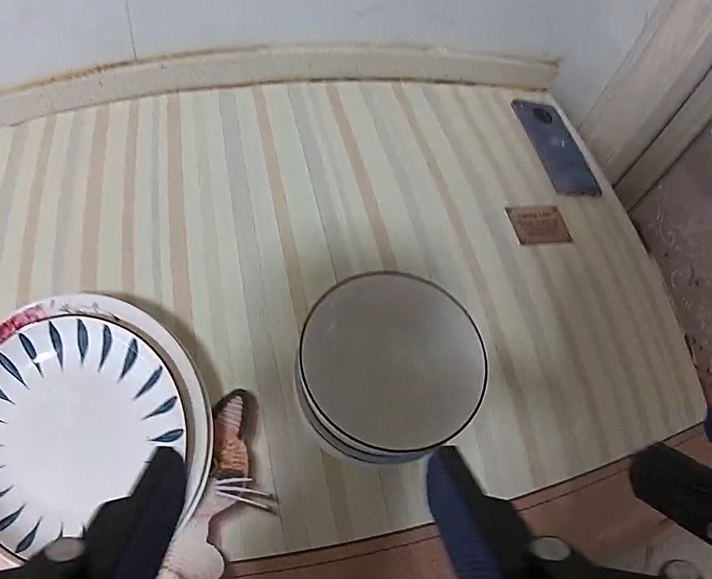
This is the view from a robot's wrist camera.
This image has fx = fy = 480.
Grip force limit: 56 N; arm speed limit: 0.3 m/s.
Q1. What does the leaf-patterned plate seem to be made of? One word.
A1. Ceramic

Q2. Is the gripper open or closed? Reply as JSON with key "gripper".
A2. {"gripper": "open"}

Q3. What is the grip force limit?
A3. The grip force limit is 56 N.

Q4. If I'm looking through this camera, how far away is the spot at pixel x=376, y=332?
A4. Somewhere near 292mm.

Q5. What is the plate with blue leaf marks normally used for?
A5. Serving food

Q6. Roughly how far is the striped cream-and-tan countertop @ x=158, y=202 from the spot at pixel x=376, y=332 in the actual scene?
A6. I get 258mm.

